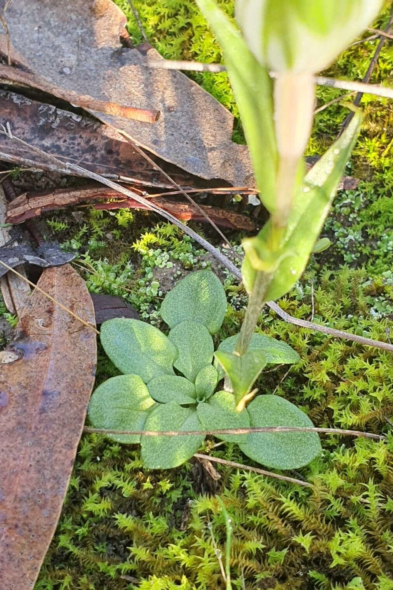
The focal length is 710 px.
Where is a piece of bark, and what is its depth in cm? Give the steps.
Location: (59, 200)
Opposite edges: (8, 207), (222, 191)
Size in the image = √((222 − 8)² + (207 − 191)²) = 215 px
True size ≈ 4.8 cm
Distance = focal length × true size / size in the image = 710 × 4.8 / 215 = 15.9 cm
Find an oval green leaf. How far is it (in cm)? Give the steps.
Location: (305, 215)
Opposite edges: (266, 298), (360, 111)
Size in the image = √((360 − 266)² + (298 − 111)²) = 209 px
True size ≈ 3.4 cm
Distance = focal length × true size / size in the image = 710 × 3.4 / 209 = 11.6 cm
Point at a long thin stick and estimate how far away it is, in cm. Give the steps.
Location: (234, 430)
Opposite edges: (85, 430), (385, 437)
Size in the image = √((385 − 85)² + (437 − 430)²) = 300 px
True size ≈ 5.8 cm
Distance = focal length × true size / size in the image = 710 × 5.8 / 300 = 13.7 cm
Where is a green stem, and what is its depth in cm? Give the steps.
Location: (253, 311)
Opposite edges: (239, 354), (265, 272)
Size in the image = √((265 − 239)² + (354 − 272)²) = 86 px
True size ≈ 1.4 cm
Distance = focal length × true size / size in the image = 710 × 1.4 / 86 = 11.6 cm
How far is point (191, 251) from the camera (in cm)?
16.6
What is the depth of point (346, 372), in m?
0.15
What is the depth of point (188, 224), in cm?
16.7
